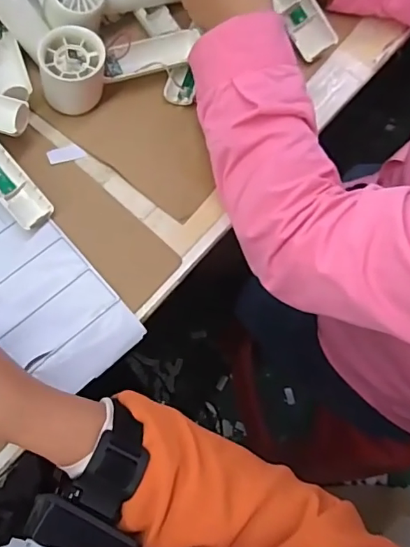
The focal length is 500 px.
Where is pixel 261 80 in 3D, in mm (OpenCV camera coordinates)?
(40, -156, 418)

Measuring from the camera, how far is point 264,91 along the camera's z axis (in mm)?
414

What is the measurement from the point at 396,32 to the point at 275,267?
1.037ft

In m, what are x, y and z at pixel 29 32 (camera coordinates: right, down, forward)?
(-0.165, -0.225, 0.439)

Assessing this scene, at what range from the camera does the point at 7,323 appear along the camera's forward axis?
383 millimetres

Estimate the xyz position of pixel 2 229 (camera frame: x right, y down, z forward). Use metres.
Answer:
(-0.177, -0.038, 0.404)

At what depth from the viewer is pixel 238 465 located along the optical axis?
0.346 meters

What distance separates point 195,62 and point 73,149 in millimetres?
132

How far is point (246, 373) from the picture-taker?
1.010 metres

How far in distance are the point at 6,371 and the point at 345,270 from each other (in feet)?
0.781

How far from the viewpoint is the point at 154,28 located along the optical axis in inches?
19.42

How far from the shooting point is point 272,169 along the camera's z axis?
40.9cm

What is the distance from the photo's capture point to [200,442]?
343 mm

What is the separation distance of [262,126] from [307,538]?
11.38 inches

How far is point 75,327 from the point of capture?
15.50 inches

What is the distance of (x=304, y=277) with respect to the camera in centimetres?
39.3

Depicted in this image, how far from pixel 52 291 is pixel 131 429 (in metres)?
0.138

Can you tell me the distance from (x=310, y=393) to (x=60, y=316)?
864 millimetres
